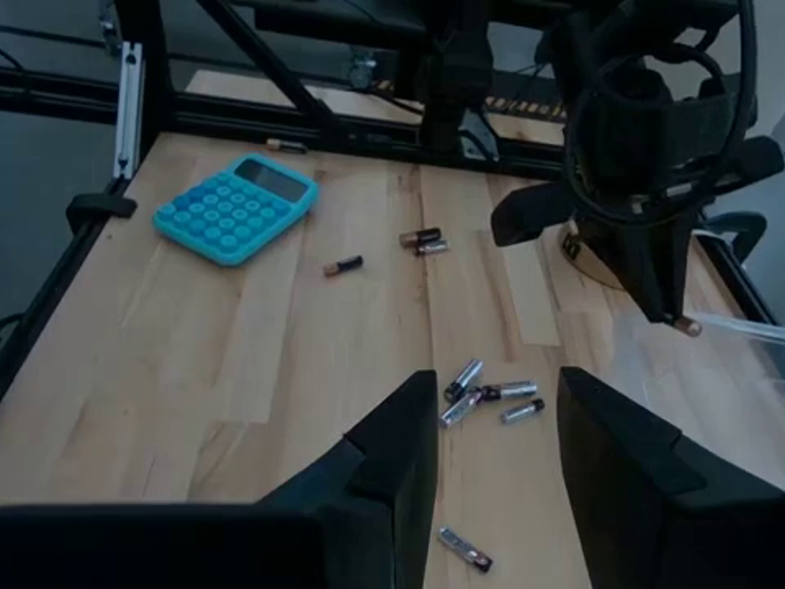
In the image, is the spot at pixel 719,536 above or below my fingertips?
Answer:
below
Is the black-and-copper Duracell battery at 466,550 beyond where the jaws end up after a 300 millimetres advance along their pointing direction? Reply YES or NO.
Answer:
NO
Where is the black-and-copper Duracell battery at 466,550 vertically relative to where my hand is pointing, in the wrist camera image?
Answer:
down by 246 millimetres
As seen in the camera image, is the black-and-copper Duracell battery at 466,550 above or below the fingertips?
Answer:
below
